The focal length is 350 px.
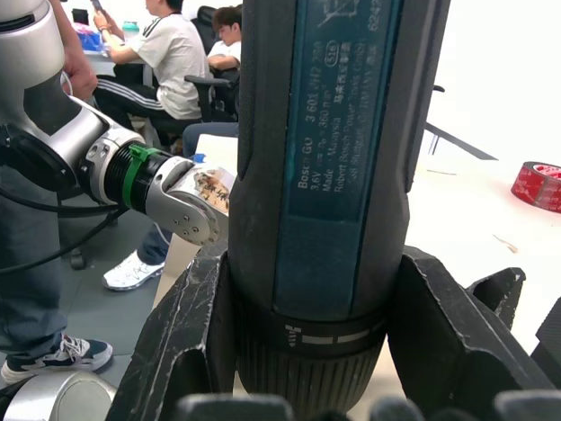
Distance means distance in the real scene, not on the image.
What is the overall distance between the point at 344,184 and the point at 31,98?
276 mm

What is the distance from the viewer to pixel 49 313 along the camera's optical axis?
85.2cm

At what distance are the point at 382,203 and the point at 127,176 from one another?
0.256 m

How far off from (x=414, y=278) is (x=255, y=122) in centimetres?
4.3

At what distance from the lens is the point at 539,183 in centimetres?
55.5

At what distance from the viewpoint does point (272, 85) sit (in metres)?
0.059

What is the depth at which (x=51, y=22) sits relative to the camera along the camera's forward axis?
0.241m

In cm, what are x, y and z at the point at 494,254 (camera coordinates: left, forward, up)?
(-25.1, 40.8, -5.1)

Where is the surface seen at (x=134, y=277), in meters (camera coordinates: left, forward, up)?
(0.545, 1.325, -0.250)

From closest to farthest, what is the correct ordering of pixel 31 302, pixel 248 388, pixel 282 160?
pixel 282 160 < pixel 248 388 < pixel 31 302

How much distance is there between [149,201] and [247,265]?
22.9cm

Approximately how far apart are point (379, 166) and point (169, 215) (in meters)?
0.240

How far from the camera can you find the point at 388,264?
0.069m

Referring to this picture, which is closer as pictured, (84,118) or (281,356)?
(281,356)

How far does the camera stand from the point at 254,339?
7.7 cm

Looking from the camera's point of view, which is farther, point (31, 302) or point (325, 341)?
point (31, 302)

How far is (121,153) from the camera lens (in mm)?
280

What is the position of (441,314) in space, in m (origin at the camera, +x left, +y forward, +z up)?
(-0.028, 0.061, -0.018)

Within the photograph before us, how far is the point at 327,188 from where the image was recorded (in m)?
0.061

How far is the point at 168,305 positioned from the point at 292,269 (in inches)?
0.92

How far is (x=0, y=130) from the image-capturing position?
0.261m

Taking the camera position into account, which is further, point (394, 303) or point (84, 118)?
point (84, 118)

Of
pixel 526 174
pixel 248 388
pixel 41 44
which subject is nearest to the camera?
pixel 248 388
